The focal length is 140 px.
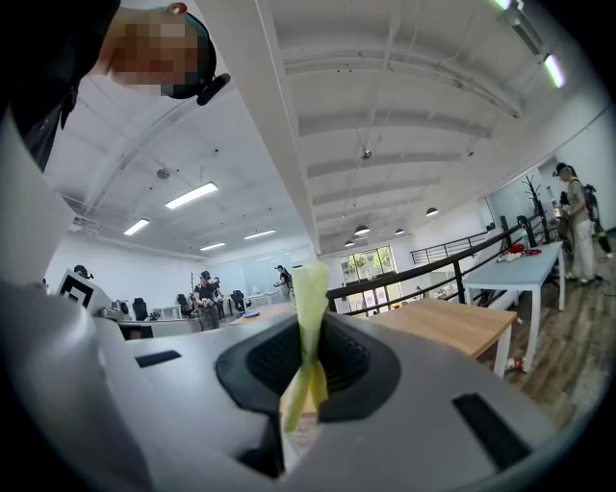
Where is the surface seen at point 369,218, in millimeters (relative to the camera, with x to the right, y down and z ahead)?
(2504, -1137, 6320)

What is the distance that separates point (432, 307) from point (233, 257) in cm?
628.3

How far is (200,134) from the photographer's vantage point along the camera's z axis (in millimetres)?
1749

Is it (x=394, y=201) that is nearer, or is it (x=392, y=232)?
(x=394, y=201)

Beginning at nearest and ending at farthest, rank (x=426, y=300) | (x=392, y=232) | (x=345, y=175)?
(x=426, y=300), (x=345, y=175), (x=392, y=232)

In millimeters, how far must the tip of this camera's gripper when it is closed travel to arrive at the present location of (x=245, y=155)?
3382

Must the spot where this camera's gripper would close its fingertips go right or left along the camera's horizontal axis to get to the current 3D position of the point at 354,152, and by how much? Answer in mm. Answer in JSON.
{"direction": "right", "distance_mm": 999}

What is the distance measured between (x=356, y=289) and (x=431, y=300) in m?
0.632

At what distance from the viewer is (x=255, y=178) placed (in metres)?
3.307

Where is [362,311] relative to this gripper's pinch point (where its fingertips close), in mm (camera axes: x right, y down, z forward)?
(431, 545, 1065)

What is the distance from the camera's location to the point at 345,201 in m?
5.049

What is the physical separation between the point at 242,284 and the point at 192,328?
2277mm

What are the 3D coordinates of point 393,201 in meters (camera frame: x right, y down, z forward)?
(3.293, -1.762, 5.498)

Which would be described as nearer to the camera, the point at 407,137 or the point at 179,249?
the point at 407,137

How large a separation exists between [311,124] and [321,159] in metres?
1.152

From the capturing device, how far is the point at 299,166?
50.14 inches

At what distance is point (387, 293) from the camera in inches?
241.99

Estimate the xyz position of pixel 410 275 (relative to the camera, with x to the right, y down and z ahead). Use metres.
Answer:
(0.871, 0.287, 1.160)

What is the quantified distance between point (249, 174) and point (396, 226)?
6353 millimetres

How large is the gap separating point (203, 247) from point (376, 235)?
7.571 metres

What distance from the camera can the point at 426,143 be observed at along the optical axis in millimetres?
2825

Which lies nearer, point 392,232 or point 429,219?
point 429,219

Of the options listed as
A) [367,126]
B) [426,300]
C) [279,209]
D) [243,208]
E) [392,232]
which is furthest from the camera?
[392,232]

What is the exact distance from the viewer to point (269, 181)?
139.38 inches

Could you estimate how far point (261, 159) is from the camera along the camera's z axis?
109.52 inches

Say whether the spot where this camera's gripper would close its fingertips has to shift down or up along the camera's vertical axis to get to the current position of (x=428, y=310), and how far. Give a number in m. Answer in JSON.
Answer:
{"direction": "down", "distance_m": 0.406}

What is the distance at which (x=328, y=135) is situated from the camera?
2530mm
